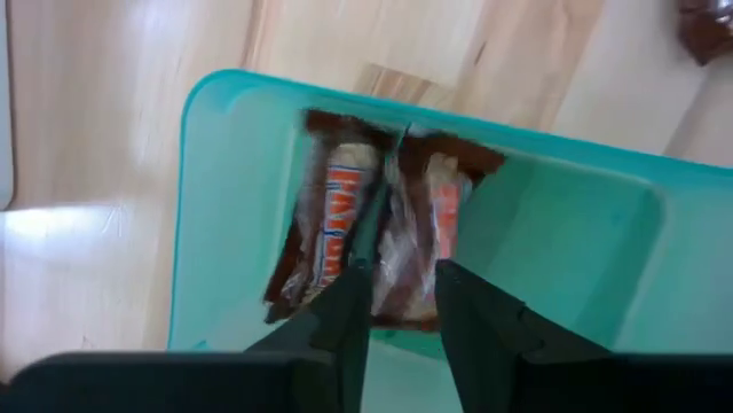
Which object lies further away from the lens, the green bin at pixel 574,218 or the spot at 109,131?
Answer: The spot at 109,131 is the more distant one.
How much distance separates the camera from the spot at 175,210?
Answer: Looks like 20.5 centimeters.
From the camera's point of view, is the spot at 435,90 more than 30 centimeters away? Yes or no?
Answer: no
